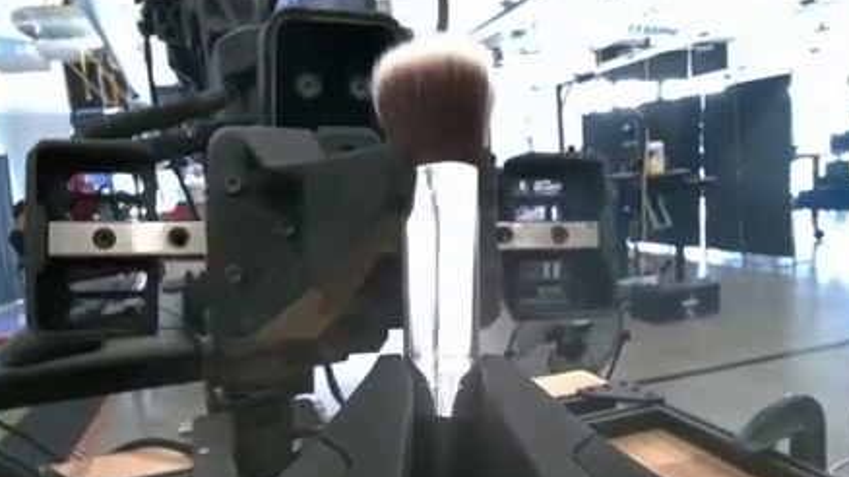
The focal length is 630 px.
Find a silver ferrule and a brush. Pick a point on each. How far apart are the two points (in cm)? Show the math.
Silver ferrule: at (442, 225), depth ≈ 9.9 cm
Brush: at (433, 72), depth ≈ 10.0 cm
Difference in the image plane ≈ 2.4 cm
Depth difference = 10.0 - 9.9 = 0.1 cm
Total distance = sqrt(difference in the image plane^2 + depth difference^2) = sqrt(2.4^2 + 0.1^2) = 2.4 cm
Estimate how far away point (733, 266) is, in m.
4.735
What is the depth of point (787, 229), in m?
4.401
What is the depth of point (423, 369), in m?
0.094
